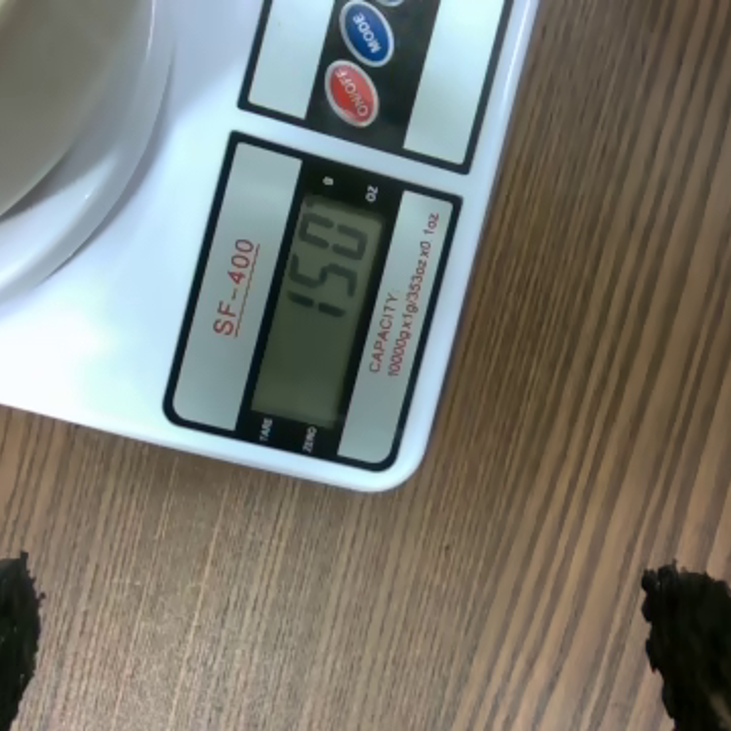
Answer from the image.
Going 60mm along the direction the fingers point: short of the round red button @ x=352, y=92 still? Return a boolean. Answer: true
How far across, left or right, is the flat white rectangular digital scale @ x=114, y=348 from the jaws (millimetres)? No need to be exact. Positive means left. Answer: 55
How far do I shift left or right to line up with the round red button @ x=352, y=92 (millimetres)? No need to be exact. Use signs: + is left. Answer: 1
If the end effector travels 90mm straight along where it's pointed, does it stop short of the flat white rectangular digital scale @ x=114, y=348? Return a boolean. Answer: false
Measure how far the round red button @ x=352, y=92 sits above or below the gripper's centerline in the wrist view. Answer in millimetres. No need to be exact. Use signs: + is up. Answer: 62
